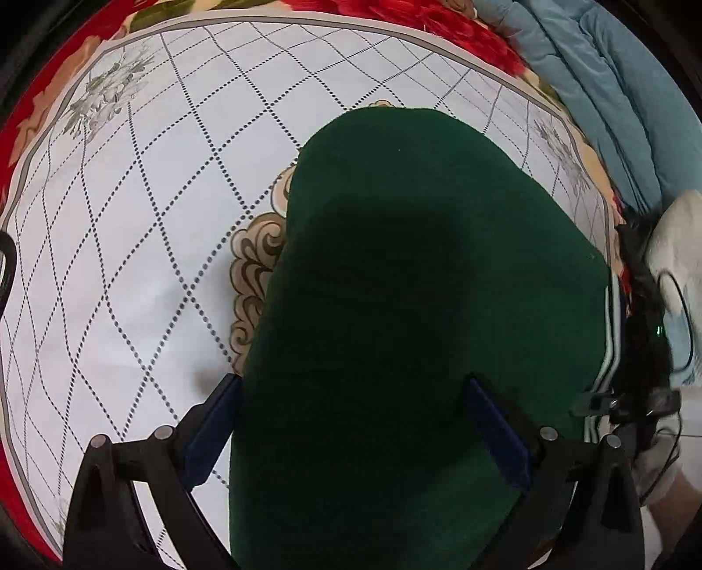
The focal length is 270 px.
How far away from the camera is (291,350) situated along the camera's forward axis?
105mm

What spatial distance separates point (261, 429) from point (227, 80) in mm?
253

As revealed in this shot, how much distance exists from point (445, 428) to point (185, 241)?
0.17 m

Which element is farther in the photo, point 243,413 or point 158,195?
point 158,195

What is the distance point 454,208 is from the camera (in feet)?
0.44

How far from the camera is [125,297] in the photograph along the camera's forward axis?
0.12m

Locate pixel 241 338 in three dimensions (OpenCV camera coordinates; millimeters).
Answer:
(-61, 24, 141)

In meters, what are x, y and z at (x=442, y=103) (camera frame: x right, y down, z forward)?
(0.087, -0.186, 0.203)

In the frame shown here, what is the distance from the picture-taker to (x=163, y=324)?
12.9cm

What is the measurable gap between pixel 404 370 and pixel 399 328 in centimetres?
1.8

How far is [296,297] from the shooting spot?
4.45 inches

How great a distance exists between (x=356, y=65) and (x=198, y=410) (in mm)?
293

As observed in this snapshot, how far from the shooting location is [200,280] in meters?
0.14

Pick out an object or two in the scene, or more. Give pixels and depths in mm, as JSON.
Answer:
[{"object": "green garment", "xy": [408, 316], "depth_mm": 115}, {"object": "white quilt", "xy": [132, 246], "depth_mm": 128}]

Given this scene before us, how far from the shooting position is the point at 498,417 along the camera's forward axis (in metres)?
0.08

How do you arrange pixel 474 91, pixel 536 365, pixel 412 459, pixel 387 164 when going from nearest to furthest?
pixel 412 459
pixel 536 365
pixel 387 164
pixel 474 91

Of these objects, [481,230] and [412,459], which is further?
[481,230]

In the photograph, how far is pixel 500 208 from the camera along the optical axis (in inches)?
5.54
